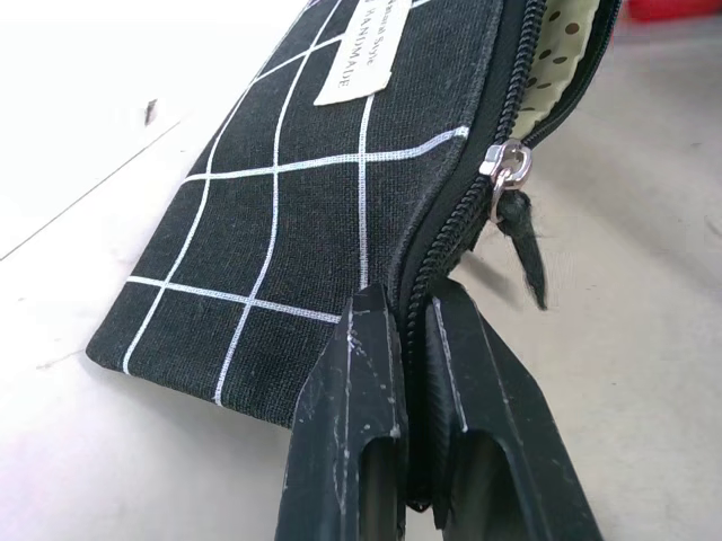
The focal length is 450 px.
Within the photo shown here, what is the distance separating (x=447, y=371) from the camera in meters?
0.065

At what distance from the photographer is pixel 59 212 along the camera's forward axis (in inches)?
7.11

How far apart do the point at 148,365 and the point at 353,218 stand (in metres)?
0.079

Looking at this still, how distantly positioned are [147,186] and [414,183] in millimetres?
132

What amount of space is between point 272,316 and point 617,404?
0.323 ft

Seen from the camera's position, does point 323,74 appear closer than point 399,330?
No

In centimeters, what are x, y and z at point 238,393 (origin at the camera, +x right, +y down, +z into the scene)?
(-3.1, 3.1, 11.3)

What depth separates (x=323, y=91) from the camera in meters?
0.140

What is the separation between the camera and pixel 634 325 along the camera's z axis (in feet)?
0.439

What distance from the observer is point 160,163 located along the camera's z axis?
0.620 ft

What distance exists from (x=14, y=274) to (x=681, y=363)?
228mm

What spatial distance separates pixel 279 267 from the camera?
0.123m

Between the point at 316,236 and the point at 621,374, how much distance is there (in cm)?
9.6

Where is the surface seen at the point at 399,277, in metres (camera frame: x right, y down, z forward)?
(0.007, 0.001, 0.083)

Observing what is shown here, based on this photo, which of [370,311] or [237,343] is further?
[237,343]

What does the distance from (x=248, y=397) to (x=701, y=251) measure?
14.9cm

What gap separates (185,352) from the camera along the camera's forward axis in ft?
0.428

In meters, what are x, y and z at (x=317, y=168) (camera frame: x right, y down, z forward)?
(-0.012, -0.030, 0.127)

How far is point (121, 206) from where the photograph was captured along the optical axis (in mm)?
180

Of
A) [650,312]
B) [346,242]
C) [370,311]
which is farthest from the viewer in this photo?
[650,312]

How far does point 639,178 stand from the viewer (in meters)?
0.161

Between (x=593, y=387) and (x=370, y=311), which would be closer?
(x=370, y=311)

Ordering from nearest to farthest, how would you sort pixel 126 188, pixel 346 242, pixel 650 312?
pixel 346 242
pixel 650 312
pixel 126 188
